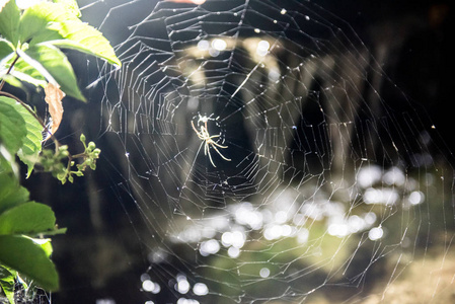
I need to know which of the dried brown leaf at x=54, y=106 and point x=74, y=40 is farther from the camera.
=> the dried brown leaf at x=54, y=106
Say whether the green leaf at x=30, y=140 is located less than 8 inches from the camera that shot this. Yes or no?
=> no
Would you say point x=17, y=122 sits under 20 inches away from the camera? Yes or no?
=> yes
